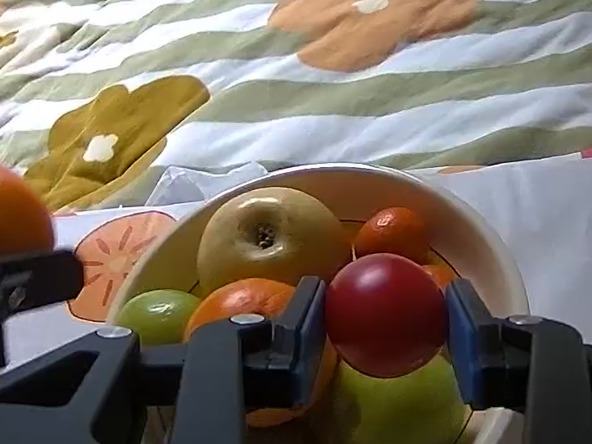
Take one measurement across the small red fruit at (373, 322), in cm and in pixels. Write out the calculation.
Real size ≈ 2.7 cm
Edge pixels: (335, 348), (435, 282)
Apparent size = √((435 − 335)² + (348 − 282)²) = 120 px
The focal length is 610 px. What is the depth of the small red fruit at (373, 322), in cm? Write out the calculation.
Depth = focal length × real size ÷ apparent size = 610 × 2.7 ÷ 120 = 13.7 cm
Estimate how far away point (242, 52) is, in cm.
81.1
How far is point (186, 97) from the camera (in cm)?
76.3
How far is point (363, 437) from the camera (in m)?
0.211
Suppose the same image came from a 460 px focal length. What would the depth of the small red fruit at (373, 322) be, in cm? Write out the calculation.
Depth = focal length × real size ÷ apparent size = 460 × 2.7 ÷ 120 = 10.3 cm
